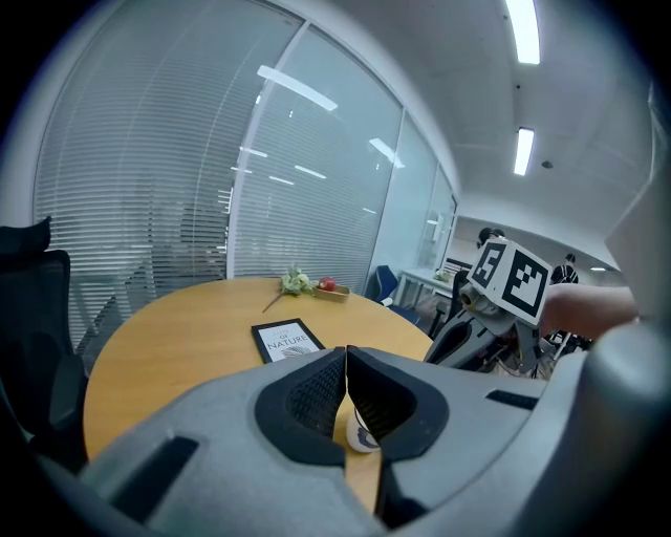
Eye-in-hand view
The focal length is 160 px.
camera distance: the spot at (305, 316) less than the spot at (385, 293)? Yep
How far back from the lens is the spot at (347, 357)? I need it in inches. Approximately 3.8 inches
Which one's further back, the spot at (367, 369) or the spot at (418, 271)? The spot at (418, 271)
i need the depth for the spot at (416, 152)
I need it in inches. Approximately 53.8 inches
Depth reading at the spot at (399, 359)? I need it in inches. Approximately 3.3 inches
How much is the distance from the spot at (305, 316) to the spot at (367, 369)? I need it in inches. Approximately 19.1 inches
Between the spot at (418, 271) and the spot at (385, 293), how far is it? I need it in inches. Approximately 33.5 inches
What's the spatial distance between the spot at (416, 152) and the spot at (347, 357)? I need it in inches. Approximately 78.7 inches
